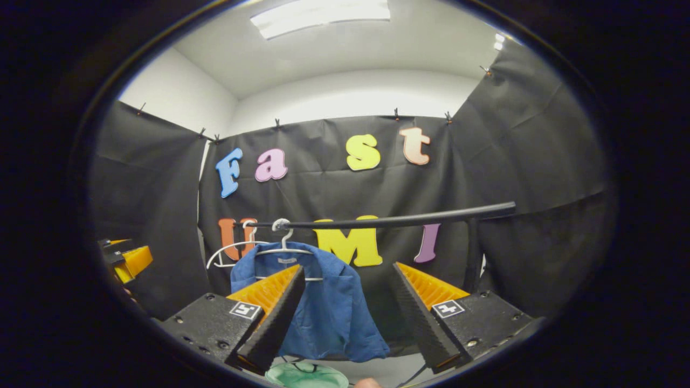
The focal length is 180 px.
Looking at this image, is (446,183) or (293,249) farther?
(446,183)

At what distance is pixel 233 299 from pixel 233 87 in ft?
8.84

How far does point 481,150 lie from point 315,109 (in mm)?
1532

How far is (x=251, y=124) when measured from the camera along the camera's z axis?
1547 millimetres

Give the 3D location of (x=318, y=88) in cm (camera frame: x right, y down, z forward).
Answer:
(-32.4, -144.6, 162.0)

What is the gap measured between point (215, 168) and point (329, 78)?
1.76 metres

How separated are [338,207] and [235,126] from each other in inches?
69.02

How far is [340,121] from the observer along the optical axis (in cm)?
105.5

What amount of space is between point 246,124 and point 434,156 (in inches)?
74.32

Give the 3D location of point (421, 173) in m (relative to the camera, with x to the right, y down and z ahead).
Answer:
(0.445, -0.168, 0.944)

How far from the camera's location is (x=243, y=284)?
33.4 centimetres

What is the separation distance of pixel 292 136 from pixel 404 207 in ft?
2.76

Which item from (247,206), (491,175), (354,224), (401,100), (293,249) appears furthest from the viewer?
(401,100)

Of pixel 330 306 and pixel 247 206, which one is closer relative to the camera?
pixel 330 306

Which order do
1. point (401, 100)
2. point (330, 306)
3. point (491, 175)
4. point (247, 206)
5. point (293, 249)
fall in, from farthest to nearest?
1. point (401, 100)
2. point (247, 206)
3. point (491, 175)
4. point (293, 249)
5. point (330, 306)

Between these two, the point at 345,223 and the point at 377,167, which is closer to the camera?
the point at 345,223

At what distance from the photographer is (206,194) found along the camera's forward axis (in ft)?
3.12

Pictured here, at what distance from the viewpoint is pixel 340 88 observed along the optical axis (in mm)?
1586

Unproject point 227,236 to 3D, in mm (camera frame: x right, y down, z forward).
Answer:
(-757, 278, 892)

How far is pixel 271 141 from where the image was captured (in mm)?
1017

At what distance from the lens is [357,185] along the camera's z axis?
92.9 centimetres

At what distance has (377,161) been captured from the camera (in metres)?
0.96

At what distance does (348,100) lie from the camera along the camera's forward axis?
153.0 centimetres
